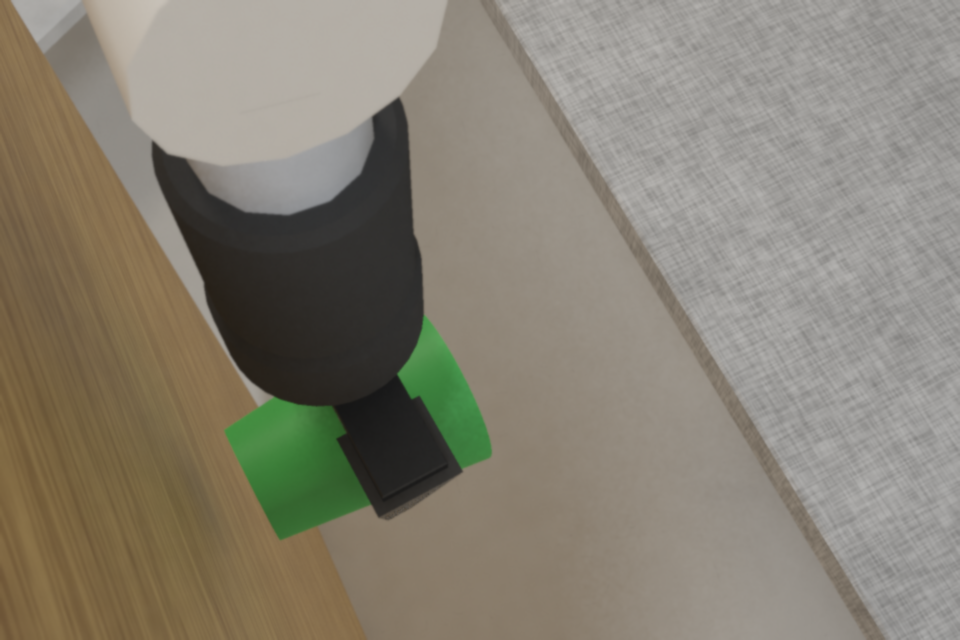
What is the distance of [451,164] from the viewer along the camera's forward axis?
1573 millimetres

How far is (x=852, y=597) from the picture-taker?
589 mm

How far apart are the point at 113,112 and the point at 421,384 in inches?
50.64

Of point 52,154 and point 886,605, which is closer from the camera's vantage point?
point 52,154

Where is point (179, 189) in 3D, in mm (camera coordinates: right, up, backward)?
(-71, 31, -269)

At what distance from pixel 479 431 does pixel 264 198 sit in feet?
0.79

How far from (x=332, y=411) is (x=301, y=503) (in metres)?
0.04

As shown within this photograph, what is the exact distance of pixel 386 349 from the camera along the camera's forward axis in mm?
342

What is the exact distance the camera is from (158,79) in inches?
7.44

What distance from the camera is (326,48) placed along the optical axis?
202mm

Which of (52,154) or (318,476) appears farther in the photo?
(52,154)

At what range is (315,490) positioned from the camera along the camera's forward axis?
18.49 inches

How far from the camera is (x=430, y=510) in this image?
4.542ft

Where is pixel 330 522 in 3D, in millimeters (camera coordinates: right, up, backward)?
(-183, -248, -1380)

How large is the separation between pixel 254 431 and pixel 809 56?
0.43 m

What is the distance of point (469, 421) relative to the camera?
478mm

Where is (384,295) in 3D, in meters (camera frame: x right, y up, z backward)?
(-0.027, 0.007, -0.315)

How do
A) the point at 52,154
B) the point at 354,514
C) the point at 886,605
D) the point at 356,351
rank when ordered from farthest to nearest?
1. the point at 354,514
2. the point at 886,605
3. the point at 52,154
4. the point at 356,351

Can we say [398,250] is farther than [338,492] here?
No

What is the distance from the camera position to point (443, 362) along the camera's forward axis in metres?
0.47

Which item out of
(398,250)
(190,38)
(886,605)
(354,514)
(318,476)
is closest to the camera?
(190,38)

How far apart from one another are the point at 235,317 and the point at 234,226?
0.06 metres

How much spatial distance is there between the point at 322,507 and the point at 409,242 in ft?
0.64
